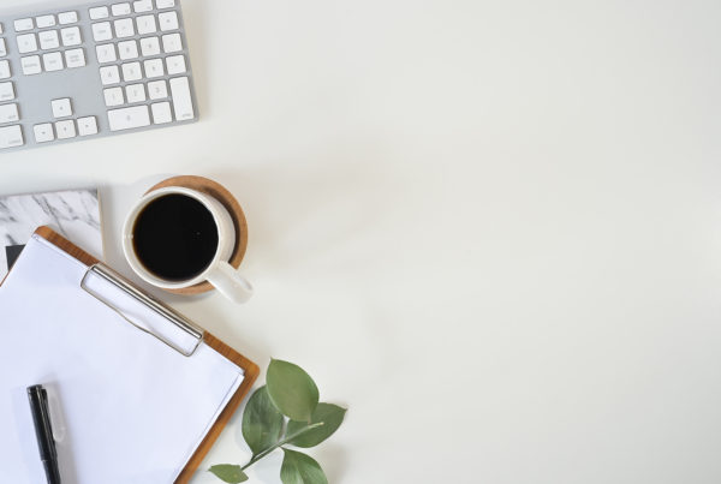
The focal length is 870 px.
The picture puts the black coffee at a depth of 700 mm.
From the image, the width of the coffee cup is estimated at 84 mm.
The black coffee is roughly 69 mm across.
